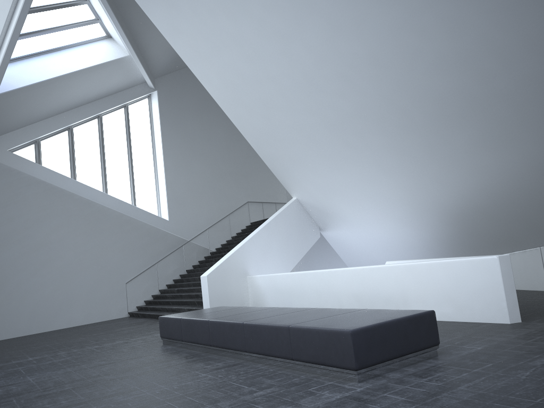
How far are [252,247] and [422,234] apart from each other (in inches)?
205

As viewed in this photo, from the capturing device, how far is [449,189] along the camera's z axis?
11.4 m

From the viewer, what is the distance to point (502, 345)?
6.09 meters

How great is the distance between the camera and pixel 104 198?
59.5 feet

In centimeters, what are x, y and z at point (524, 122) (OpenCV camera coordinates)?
(443, -142, 827)

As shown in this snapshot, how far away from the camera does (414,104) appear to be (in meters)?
9.52

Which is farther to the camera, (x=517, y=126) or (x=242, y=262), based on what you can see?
(x=242, y=262)

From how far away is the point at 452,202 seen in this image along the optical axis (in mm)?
11786

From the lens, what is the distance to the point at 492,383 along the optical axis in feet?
15.0

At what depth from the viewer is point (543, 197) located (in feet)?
31.7

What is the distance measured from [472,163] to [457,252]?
15.2 feet

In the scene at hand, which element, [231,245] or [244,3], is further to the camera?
[231,245]

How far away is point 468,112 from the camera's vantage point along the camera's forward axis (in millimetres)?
8842

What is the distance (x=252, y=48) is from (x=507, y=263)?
23.6 ft

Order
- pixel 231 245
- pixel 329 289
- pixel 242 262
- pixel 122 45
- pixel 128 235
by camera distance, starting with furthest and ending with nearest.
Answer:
pixel 231 245 > pixel 128 235 > pixel 122 45 > pixel 242 262 > pixel 329 289

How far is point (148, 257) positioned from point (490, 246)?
41.8 ft

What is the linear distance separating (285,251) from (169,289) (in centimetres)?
522

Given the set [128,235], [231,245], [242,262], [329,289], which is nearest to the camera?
[329,289]

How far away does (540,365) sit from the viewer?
4.99 meters

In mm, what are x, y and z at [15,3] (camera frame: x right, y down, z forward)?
(-6460, -5054, 11872)

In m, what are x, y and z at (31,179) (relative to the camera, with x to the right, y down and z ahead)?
(-8.22, -0.83, 16.11)

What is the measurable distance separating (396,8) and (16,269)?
45.4 feet

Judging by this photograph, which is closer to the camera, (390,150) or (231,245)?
(390,150)
